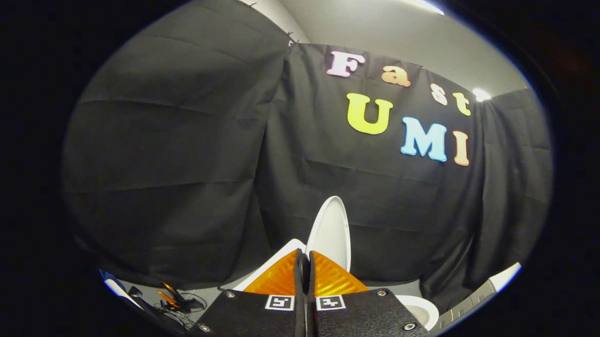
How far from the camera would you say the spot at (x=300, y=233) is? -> 104.1 cm
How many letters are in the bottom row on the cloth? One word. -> Three
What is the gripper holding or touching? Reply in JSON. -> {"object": "white oval plate-like object"}
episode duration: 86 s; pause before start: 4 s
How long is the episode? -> 86 seconds
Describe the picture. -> A fisheye view from a gripper with orange fingers shows a white oval object upright near the fingertips, in front of a black cloth backdrop with colorful letters on it.
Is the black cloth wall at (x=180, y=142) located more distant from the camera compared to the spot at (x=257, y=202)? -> Nope
